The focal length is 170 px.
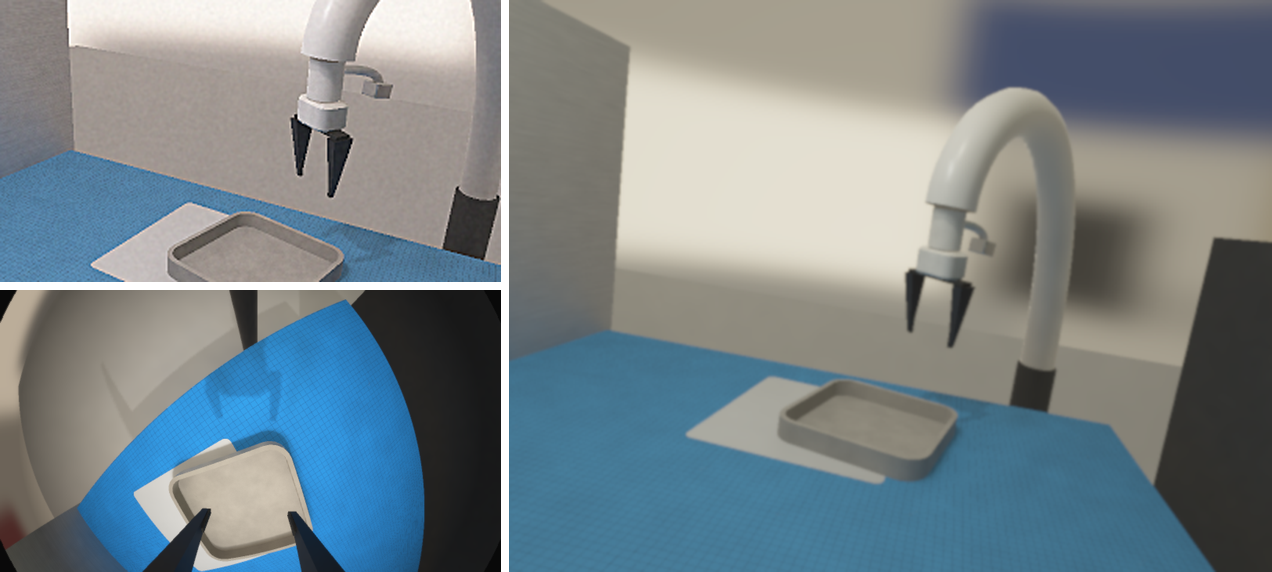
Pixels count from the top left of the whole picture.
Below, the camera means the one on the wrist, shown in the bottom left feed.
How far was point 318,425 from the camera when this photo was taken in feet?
0.886

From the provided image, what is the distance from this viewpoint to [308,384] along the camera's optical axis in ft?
0.860

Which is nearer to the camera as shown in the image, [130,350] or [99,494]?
[99,494]

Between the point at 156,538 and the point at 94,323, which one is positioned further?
the point at 94,323

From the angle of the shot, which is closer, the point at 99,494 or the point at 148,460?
the point at 148,460

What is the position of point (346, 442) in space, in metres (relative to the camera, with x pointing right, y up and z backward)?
(0.174, -0.020, -0.271)

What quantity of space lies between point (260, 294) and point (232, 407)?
3.775ft

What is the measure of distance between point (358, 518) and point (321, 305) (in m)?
1.309

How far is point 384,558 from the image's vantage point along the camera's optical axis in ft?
1.020

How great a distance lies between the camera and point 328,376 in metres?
0.259

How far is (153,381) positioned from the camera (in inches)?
40.88

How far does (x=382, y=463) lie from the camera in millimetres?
274

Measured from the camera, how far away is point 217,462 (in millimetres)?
253

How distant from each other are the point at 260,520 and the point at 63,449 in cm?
253.0

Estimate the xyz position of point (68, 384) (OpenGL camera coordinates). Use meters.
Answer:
(-2.094, 0.534, -1.067)

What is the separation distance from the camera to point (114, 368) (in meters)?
1.034

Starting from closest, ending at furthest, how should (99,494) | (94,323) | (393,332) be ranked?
(393,332) → (99,494) → (94,323)

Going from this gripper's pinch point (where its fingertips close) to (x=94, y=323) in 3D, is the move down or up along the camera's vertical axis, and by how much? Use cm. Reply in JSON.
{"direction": "up", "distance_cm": 121.6}

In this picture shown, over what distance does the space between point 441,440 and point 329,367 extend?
1.328ft

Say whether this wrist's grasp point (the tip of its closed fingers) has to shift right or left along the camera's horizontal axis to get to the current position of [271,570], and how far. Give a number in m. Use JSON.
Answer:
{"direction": "right", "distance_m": 0.052}

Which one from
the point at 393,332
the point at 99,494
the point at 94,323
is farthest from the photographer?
the point at 94,323

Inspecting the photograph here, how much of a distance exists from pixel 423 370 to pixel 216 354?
1054mm

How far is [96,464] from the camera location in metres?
1.152

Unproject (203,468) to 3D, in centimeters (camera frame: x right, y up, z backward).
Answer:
(-7.4, -5.8, -25.5)

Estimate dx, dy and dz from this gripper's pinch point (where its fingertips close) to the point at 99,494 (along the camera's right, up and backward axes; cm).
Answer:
(-41.7, -9.7, -16.7)

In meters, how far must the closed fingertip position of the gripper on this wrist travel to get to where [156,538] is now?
0.348

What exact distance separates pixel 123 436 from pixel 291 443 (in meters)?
1.370
